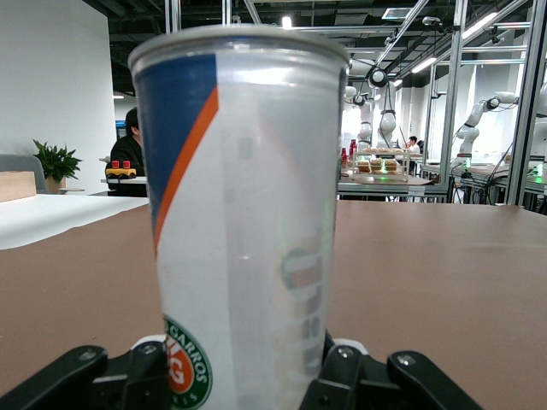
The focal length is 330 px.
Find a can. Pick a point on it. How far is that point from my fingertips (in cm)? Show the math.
Where the fingertips would meet: pixel (255, 333), depth ≈ 16.4 cm
Can: pixel (240, 102), depth ≈ 8.3 cm
Ahead = object depth − fingertip depth = 8.3 − 16.4 = -8.1 cm
Right of the fingertips ≈ 0.1 cm
Down from the fingertips ≈ -8.9 cm
Straight-line distance = √(ahead² + right² + down²) = √((-8.1)² + 0.1² + (-8.9)²) = 12.0 cm
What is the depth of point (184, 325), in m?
0.10
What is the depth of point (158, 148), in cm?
9.0
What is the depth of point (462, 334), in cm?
33.0
